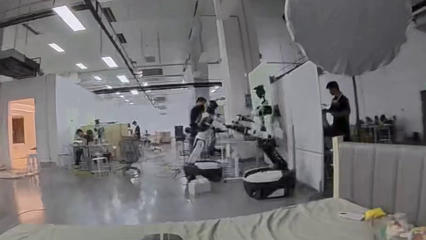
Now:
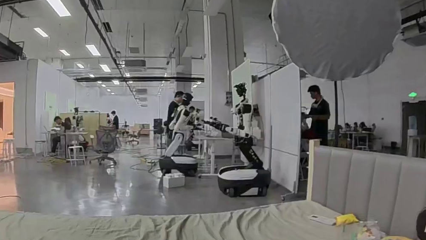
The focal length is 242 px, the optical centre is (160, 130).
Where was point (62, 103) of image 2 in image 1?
[83, 115]
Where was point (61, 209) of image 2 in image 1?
[88, 220]
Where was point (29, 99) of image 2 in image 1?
[50, 113]
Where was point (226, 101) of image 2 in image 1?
[245, 103]
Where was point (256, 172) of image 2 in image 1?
[281, 173]
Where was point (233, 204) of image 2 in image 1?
[260, 207]
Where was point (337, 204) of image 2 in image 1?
[364, 199]
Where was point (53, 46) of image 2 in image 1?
[69, 60]
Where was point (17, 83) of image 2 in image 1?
[36, 98]
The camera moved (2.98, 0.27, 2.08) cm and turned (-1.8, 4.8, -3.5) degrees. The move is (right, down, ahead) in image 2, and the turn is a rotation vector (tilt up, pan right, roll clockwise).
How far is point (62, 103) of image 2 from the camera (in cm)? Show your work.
In image 1: (83, 115)
Lens distortion: too large to triangulate
Estimated depth ≈ 779.9 cm
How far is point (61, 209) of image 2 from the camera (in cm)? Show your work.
In image 1: (88, 220)
Lens distortion: too large to triangulate
Estimated depth ≈ 265.1 cm
